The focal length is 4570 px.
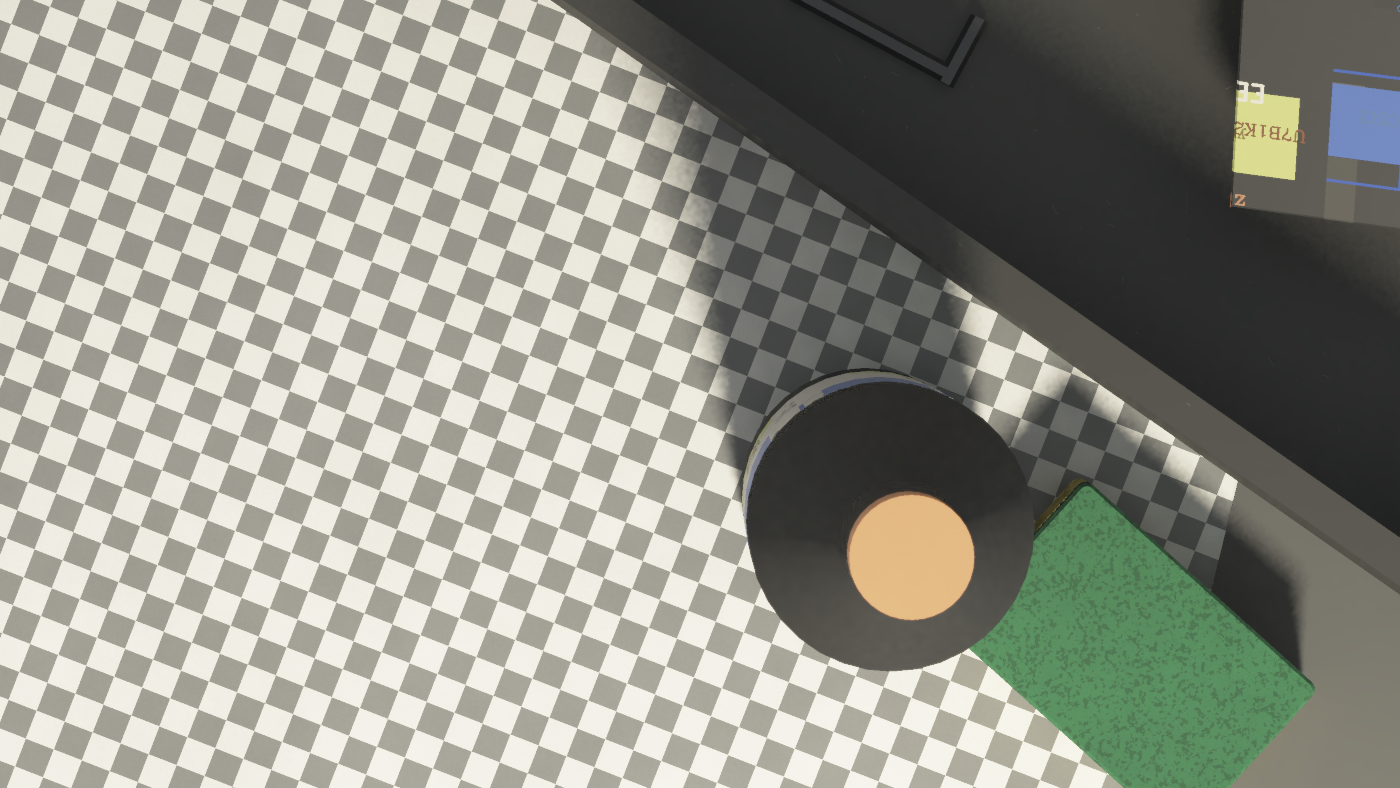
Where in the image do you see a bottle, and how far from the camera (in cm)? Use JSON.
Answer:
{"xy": [885, 520], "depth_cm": 109.7}

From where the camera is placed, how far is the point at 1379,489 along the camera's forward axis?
139.5cm

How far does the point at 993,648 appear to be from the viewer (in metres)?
1.37

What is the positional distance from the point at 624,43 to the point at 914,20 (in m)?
0.11

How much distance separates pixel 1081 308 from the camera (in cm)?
139.3

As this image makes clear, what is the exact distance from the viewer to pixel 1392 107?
52.01 inches

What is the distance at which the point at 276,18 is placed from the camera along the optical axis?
139.4 centimetres

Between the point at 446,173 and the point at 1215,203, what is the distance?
234 mm

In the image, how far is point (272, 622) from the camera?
1.40 metres

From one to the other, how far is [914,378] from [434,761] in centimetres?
18.8

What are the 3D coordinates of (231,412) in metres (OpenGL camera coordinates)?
(-0.143, -0.006, -1.397)

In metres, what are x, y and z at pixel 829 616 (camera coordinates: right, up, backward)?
(0.034, -0.058, -1.188)

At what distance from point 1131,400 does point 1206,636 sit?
80 millimetres

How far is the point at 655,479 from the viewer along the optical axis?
1398 mm

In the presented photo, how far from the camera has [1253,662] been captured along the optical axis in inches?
53.92
